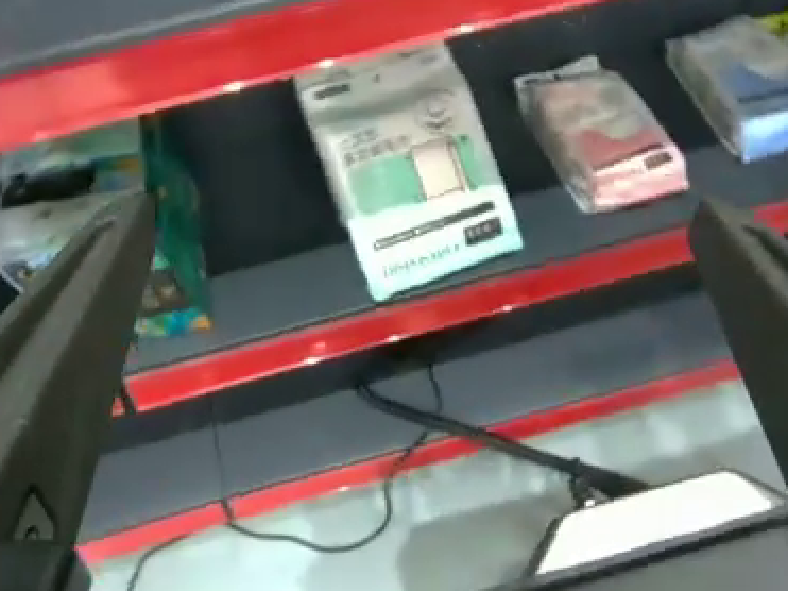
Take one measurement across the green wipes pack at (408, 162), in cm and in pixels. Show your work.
Real span: about 17.7 cm
Opposite edges: (332, 191), (485, 135)
Span in pixels = sqrt((485 - 332)^2 + (191 - 135)^2) = 163 px
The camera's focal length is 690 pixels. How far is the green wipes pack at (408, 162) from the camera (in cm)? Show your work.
Depth = focal length * real span / span in pixels = 690 * 17.7 / 163 = 74.9 cm
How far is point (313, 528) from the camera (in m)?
1.105
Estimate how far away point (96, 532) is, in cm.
96.6
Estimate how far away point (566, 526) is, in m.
0.896
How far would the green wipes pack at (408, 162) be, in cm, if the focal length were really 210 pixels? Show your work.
Depth = focal length * real span / span in pixels = 210 * 17.7 / 163 = 22.8 cm
